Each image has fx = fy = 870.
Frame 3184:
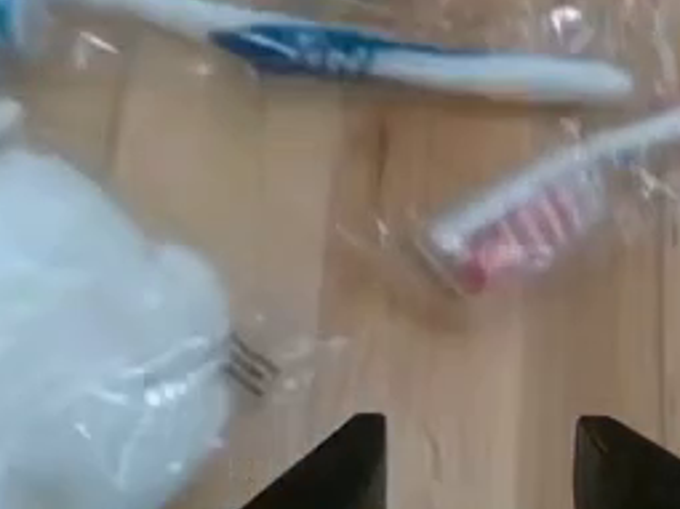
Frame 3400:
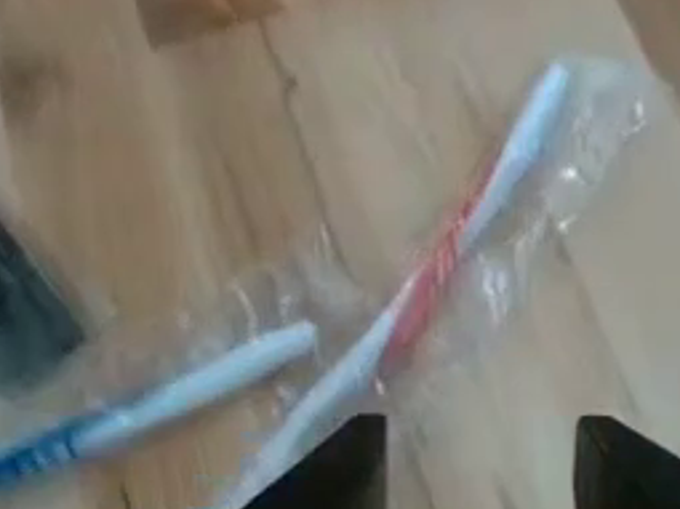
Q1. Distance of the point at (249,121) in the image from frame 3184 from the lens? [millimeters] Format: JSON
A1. {"answer_mm": 183}

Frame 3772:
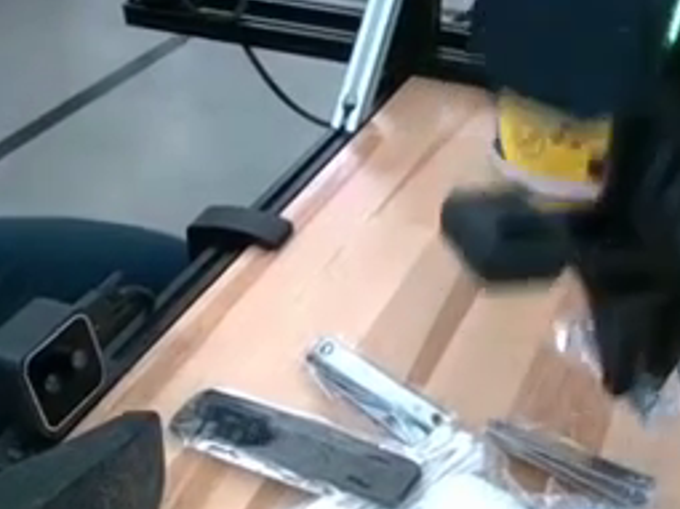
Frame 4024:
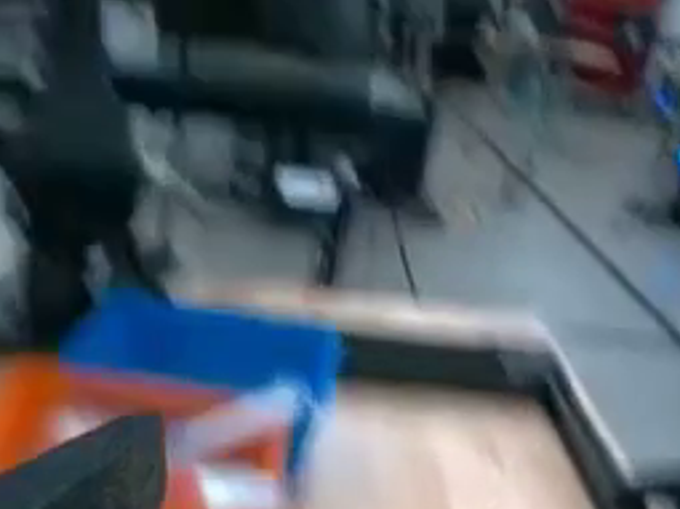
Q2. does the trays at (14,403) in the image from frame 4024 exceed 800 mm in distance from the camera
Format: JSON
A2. {"answer": false}

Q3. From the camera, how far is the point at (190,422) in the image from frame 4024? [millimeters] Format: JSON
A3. {"answer_mm": 472}

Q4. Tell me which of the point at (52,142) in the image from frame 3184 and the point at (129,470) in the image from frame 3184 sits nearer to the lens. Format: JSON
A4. {"answer": "point at (129,470) in the image from frame 3184"}

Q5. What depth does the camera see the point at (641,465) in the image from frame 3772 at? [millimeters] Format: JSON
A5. {"answer_mm": 381}

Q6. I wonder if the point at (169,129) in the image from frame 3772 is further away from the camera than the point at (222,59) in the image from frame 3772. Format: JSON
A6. {"answer": false}

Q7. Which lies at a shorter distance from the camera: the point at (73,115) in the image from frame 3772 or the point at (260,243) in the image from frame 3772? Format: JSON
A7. {"answer": "point at (260,243) in the image from frame 3772"}

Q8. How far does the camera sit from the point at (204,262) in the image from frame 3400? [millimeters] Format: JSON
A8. {"answer_mm": 227}

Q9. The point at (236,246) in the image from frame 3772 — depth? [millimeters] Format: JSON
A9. {"answer_mm": 529}

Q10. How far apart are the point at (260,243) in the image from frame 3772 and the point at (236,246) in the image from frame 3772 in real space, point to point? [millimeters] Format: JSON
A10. {"answer_mm": 15}

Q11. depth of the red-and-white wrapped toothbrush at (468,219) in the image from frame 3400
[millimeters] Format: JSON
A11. {"answer_mm": 225}

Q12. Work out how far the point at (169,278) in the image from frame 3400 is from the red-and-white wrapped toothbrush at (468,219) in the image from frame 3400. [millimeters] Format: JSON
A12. {"answer_mm": 78}

